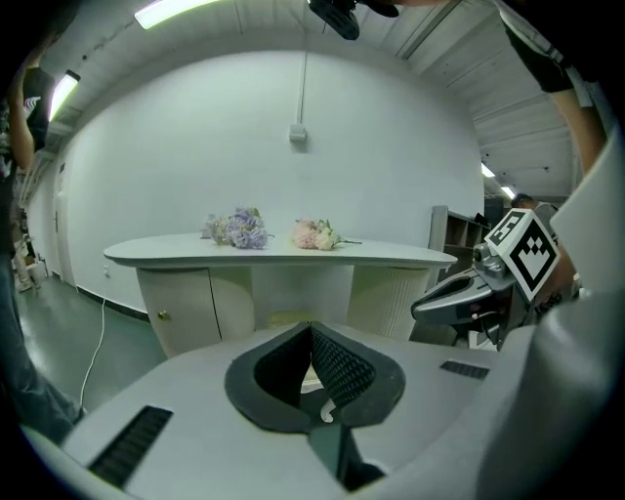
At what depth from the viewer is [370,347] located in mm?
63

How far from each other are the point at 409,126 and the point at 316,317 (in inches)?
58.99

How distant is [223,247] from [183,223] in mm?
686

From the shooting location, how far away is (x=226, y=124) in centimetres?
62.0

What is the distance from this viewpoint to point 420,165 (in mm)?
807

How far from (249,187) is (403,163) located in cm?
96.6

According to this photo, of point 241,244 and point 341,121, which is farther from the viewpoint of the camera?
point 341,121

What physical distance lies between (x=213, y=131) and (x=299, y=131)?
50.8cm

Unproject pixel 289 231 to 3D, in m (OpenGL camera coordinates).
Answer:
(-0.120, 0.100, -0.785)

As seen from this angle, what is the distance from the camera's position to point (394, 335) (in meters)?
0.440

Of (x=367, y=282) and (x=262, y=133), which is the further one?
(x=262, y=133)

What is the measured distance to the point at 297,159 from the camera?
71.8 centimetres

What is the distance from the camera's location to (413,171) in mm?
809

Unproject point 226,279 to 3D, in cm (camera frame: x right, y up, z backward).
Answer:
(-23.0, -7.9, -35.9)

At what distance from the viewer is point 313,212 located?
0.784m

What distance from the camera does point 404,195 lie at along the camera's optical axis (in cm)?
83.1

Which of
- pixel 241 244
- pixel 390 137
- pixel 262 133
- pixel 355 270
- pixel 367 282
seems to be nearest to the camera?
pixel 241 244
